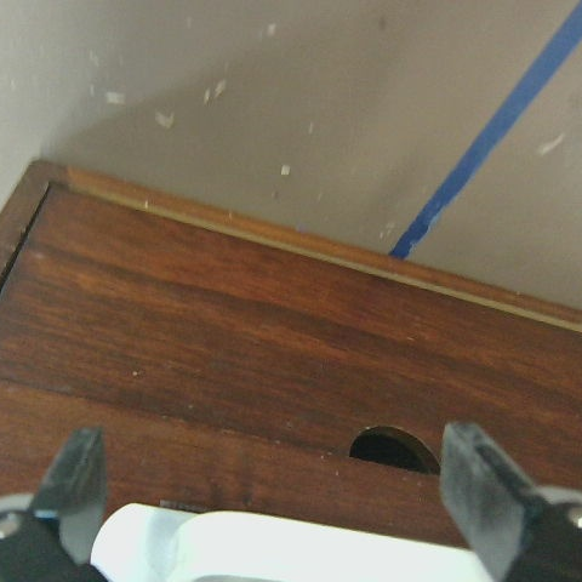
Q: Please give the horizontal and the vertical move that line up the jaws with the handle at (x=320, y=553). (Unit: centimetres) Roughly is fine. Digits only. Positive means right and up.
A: [2, -4]
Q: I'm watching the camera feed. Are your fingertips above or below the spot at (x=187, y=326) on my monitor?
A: below
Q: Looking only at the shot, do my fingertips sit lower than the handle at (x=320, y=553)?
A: no
